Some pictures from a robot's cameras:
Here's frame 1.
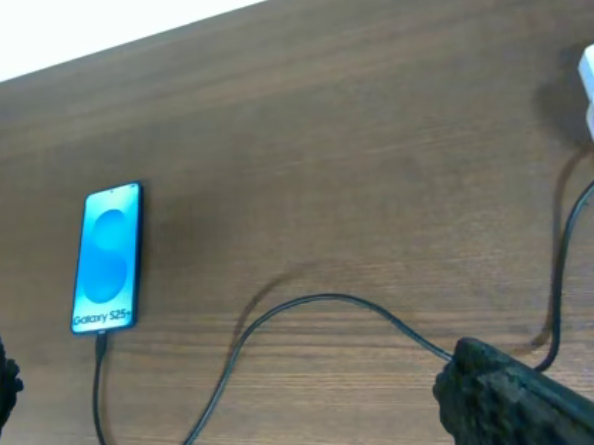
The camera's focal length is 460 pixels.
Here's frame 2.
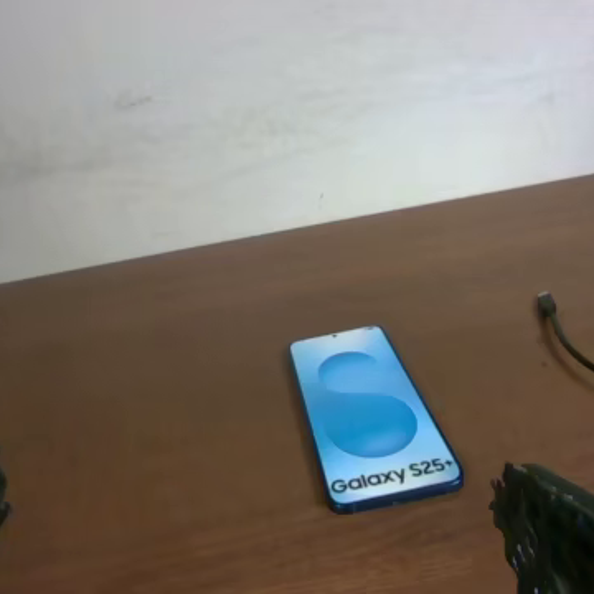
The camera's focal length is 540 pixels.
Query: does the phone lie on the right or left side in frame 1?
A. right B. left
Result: B
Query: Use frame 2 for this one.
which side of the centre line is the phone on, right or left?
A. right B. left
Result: A
